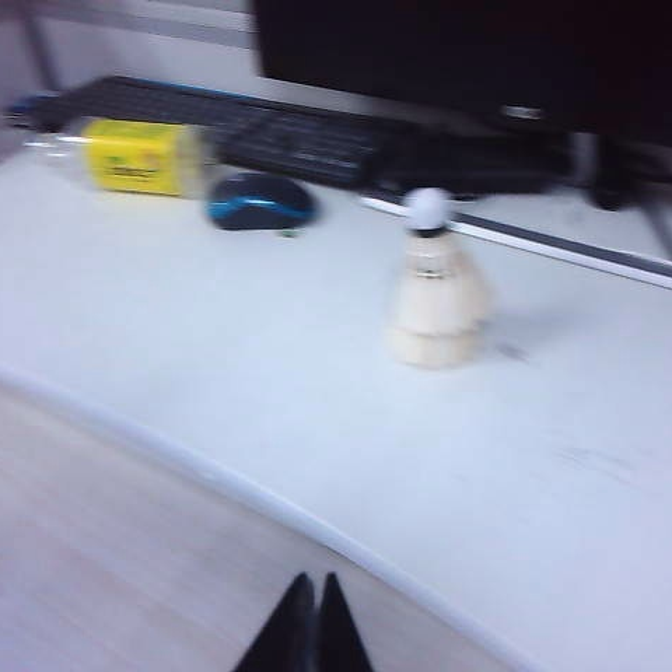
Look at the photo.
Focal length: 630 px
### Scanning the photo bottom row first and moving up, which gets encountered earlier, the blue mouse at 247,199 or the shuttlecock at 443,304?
the shuttlecock

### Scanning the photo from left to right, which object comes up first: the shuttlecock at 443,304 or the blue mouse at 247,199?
the blue mouse

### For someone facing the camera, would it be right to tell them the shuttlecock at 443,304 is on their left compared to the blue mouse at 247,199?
yes

